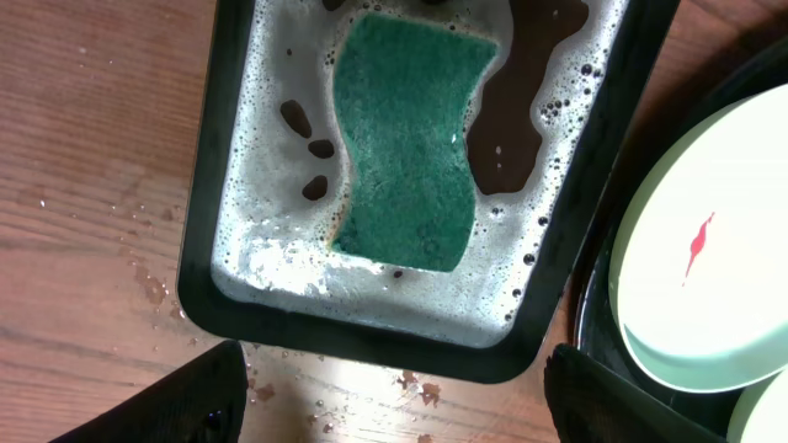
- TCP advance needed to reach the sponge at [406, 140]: 13.6 cm
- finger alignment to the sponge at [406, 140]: 0.6 cm right, then 1.8 cm up
